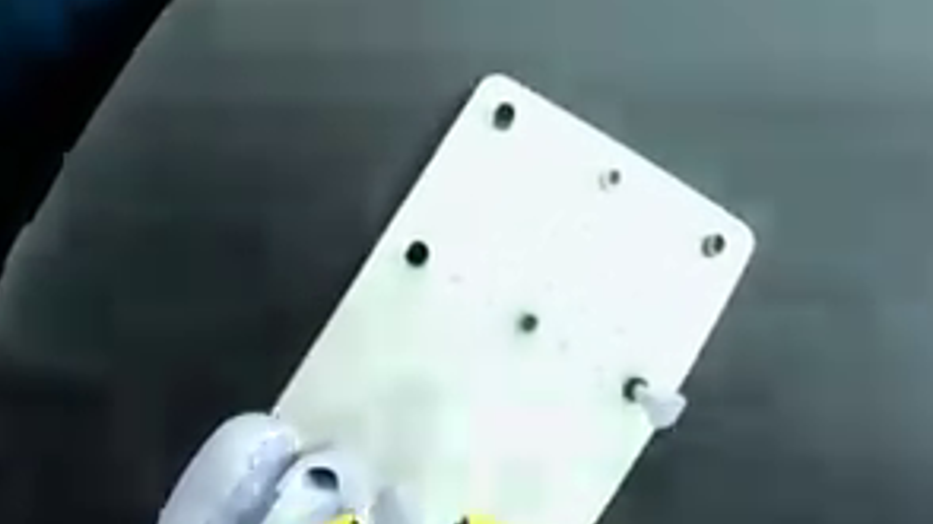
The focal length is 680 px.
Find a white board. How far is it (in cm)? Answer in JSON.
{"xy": [474, 366], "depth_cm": 31.1}
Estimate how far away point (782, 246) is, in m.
0.314
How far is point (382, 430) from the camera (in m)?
0.310
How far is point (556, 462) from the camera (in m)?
0.305
